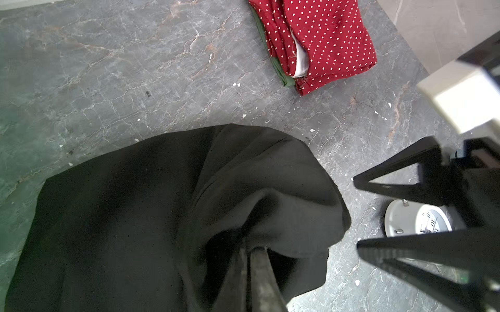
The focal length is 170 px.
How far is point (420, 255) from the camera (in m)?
0.105
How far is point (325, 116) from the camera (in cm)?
32.0
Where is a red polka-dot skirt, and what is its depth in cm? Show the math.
Pixel: (325, 23)
Endpoints: (268, 50), (360, 15)
Size in the image = √((360 - 268)² + (50 - 15)²) = 98 px
True size ≈ 18.1 cm
Depth = focal length · true size / size in the image = 170 · 18.1 / 98 = 31.4 cm
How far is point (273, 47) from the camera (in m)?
0.300
